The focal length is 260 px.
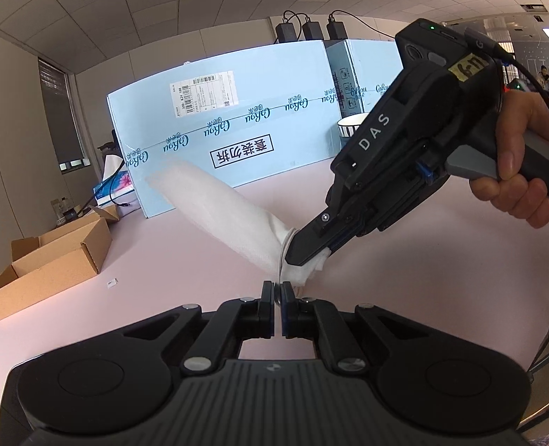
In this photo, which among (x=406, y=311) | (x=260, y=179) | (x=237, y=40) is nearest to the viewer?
(x=406, y=311)

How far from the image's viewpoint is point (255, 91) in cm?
49.1

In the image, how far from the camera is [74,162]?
2.709 m

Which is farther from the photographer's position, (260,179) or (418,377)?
(260,179)

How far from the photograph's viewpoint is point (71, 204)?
2354 mm

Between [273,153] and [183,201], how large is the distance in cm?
40.4

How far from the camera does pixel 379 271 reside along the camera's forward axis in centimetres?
19.0

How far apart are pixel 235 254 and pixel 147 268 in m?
0.118

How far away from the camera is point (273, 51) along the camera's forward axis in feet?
1.538

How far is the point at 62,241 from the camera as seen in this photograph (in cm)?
39.6

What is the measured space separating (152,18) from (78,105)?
5.755ft

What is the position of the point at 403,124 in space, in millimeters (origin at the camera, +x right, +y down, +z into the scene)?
(60, -46, 106)

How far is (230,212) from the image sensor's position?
0.559 feet

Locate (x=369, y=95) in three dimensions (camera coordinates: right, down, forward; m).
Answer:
(0.233, -0.314, 0.566)

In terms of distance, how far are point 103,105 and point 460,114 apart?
4.486m

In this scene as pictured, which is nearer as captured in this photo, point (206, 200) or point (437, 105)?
point (437, 105)

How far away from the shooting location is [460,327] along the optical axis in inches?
4.66

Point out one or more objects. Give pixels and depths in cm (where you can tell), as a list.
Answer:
- striped bowl (349, 130)
- white shopping bag (231, 213): 17.0 cm
- tall light-blue carton (237, 136): 51.4 cm
- open brown box (52, 256)
- pink table (167, 294): 23.3 cm
